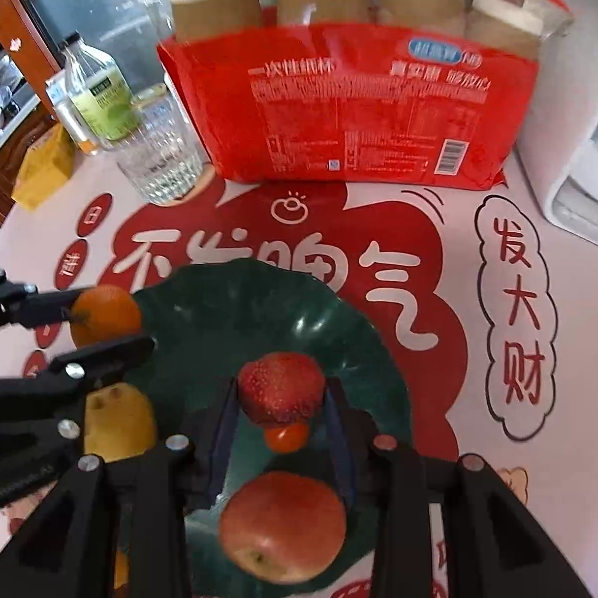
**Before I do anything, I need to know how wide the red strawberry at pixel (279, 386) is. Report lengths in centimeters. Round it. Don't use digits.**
three centimetres

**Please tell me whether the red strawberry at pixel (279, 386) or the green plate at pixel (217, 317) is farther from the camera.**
the green plate

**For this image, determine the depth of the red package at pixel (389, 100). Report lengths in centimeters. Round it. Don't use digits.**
sixteen centimetres

